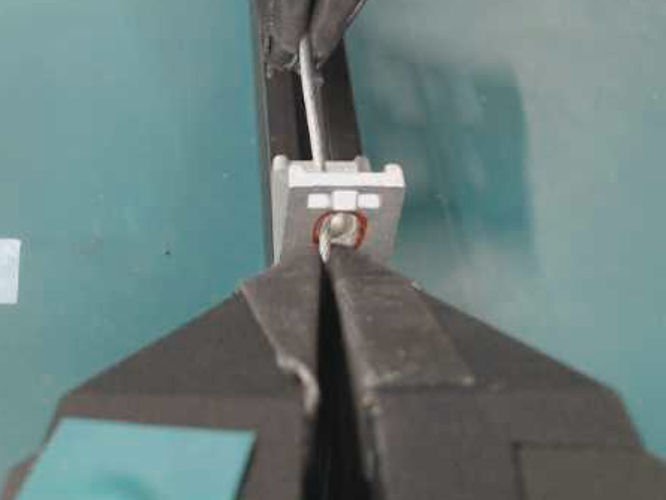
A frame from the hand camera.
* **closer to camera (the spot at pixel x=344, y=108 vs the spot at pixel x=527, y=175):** the spot at pixel x=344, y=108
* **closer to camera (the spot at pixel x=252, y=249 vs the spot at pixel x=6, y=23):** the spot at pixel x=252, y=249
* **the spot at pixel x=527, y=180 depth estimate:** 25.1 centimeters
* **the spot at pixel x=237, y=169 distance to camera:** 24.0 centimeters
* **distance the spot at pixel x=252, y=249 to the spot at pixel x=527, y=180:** 7.5 centimeters
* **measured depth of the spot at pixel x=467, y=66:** 27.5 centimeters
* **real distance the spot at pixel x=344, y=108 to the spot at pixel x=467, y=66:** 8.3 centimeters
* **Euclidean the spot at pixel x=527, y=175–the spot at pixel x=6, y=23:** 14.6 centimeters
